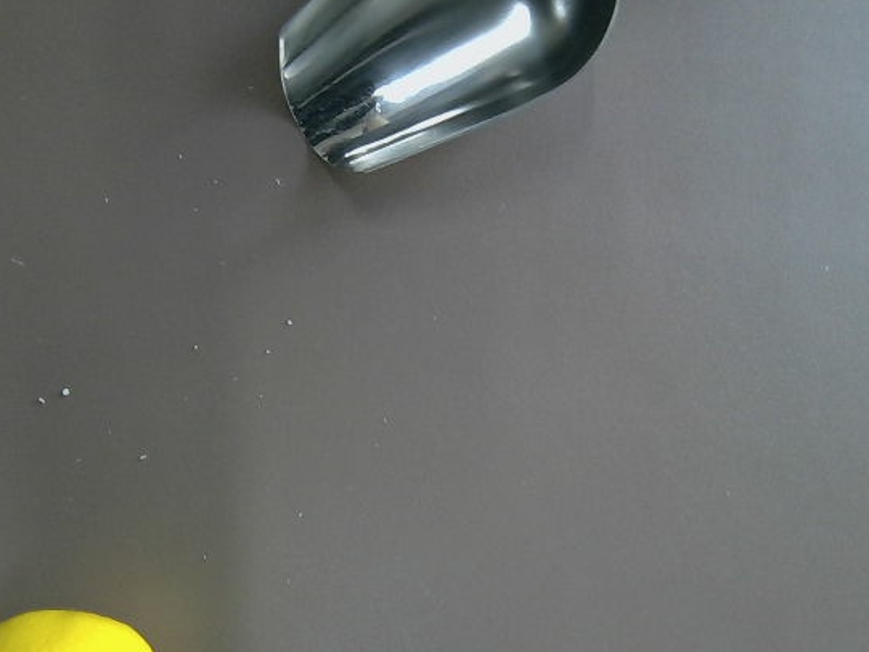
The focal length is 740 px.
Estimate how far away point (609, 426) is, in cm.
34.9
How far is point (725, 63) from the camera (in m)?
0.348
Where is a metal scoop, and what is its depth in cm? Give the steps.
Pixel: (412, 50)
Endpoints: (281, 65), (582, 65)
Size in pixels = 582 - 281 = 301 px
Physical size ≈ 12.6 cm
Depth = focal length * physical size / size in pixels = 740 * 12.6 / 301 = 31.0 cm
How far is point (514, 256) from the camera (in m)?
0.343
